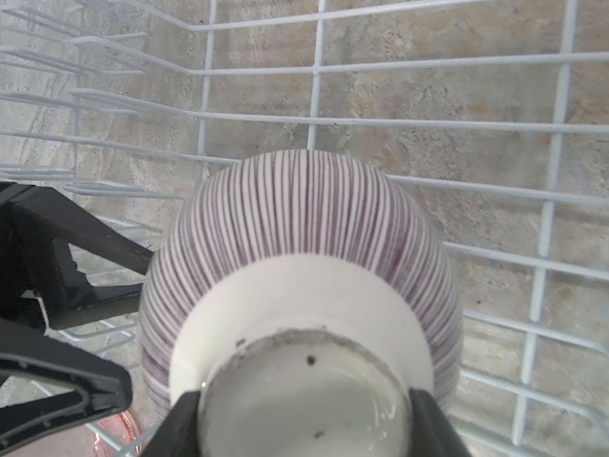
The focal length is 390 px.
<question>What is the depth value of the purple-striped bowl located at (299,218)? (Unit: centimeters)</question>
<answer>It's roughly 10.2 centimeters from the lens.</answer>
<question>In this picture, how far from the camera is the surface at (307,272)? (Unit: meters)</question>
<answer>Somewhere near 0.097 meters.</answer>
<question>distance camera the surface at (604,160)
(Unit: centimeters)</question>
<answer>Maybe 16.3 centimeters.</answer>
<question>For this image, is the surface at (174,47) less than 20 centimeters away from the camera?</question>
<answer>no</answer>
